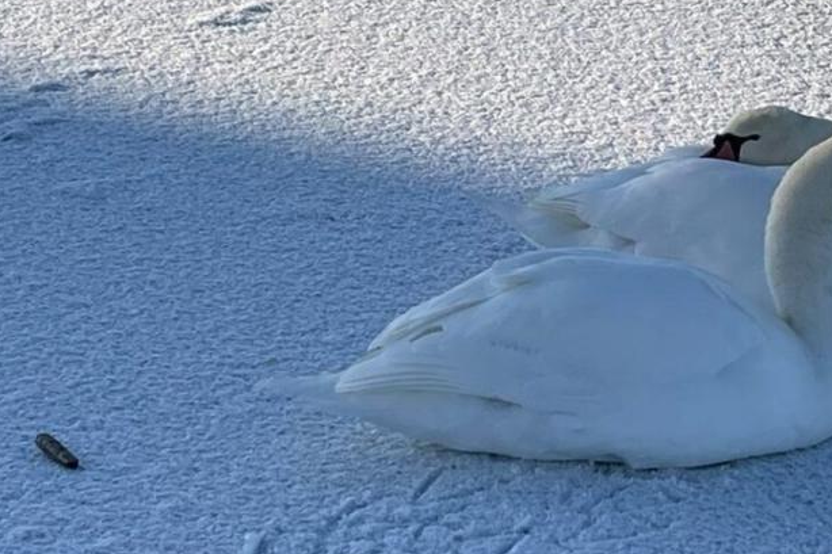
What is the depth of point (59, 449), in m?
5.503
